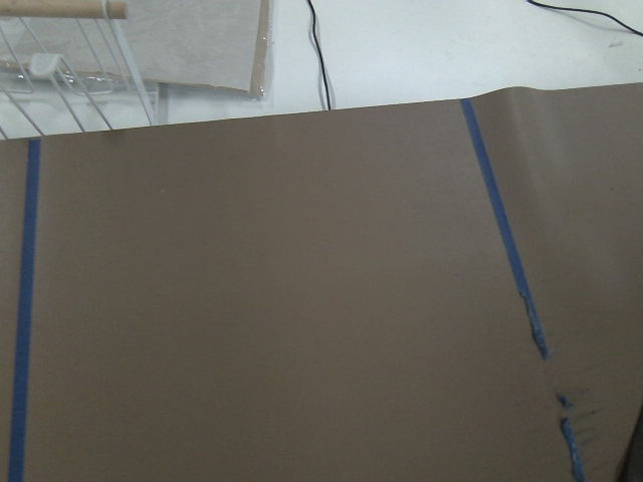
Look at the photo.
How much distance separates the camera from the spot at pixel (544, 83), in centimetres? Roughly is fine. 61
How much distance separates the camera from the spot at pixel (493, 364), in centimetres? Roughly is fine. 38
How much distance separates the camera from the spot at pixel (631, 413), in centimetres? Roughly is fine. 38
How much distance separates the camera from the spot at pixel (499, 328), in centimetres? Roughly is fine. 39
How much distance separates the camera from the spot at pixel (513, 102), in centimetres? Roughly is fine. 47
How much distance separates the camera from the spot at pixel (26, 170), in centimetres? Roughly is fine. 40
